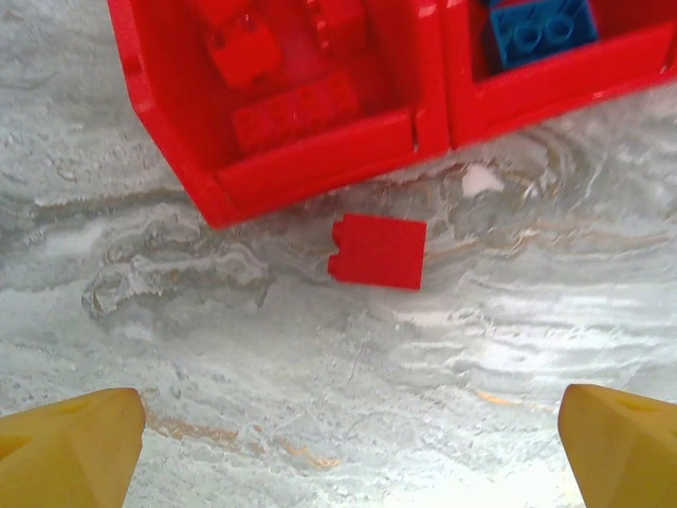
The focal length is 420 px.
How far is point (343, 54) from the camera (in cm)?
23.0
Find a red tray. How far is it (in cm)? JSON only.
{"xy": [361, 101], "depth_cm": 22.8}
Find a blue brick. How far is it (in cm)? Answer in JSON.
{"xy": [527, 32], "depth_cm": 20.6}
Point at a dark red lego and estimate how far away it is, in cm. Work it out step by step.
Location: (382, 251)
Endpoints: (339, 246), (423, 256)
Span in the image = sqrt((423 - 339)^2 + (256 - 246)^2) = 85 px
Actual span: about 3.8 cm
Distance = focal length * actual span / span in the image = 420 * 3.8 / 85 = 18.8 cm
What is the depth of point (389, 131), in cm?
18.3
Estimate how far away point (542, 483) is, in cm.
20.1
